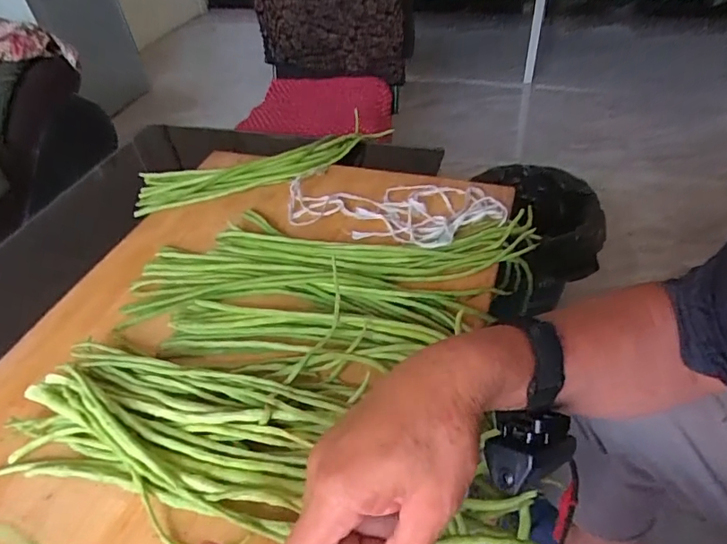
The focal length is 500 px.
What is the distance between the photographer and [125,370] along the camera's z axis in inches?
19.80

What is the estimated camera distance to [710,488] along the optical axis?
16.80 inches

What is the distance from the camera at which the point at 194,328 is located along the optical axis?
21.63 inches

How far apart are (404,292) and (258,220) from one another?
0.242 meters

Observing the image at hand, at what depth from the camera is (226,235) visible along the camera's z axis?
656 mm

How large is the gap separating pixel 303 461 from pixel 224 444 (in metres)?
0.071

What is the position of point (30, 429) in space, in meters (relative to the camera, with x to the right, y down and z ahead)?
(-0.311, 0.147, 0.471)

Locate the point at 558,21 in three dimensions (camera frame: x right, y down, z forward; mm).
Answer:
(883, -1135, 2285)

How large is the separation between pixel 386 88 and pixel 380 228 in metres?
0.941

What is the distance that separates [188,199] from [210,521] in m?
0.486

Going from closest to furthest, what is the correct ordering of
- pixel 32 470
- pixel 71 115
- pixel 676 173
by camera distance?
pixel 32 470 < pixel 71 115 < pixel 676 173

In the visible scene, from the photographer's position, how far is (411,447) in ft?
0.850

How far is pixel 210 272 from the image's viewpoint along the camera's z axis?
0.616 meters

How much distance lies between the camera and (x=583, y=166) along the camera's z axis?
66.42 inches

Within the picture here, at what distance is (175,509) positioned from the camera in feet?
1.370

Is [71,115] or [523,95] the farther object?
[523,95]

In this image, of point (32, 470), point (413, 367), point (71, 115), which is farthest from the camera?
point (71, 115)

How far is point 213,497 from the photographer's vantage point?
40.2cm

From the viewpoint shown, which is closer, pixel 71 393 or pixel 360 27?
pixel 71 393

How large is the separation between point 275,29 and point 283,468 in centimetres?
129.6

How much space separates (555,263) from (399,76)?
0.795m

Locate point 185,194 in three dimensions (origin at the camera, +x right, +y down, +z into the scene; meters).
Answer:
(-0.267, -0.116, 0.757)

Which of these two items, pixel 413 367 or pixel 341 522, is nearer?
pixel 341 522
